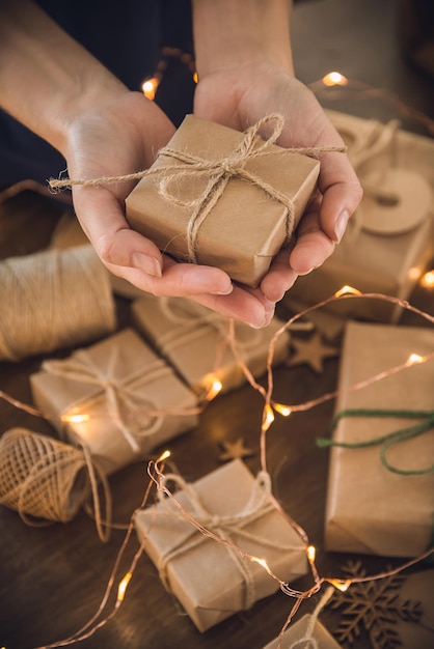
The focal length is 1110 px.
(1) Grasp planning: width of the kraft paper gift box at (227,200)?
[a] 9.0 centimeters [b] 18.8 centimeters
Solution: a
(2) Along the viewing direction, how far away is the wooden star ornament at (310,353)?
[a] 49.4 centimeters [b] 27.3 centimeters [c] 89.2 centimeters [d] 15.1 centimeters
Solution: c
(3) width of the wooden star ornament at (310,353)?
[a] 0.9 centimeters [b] 4.0 centimeters [c] 1.9 centimeters [d] 0.5 centimeters
Solution: b
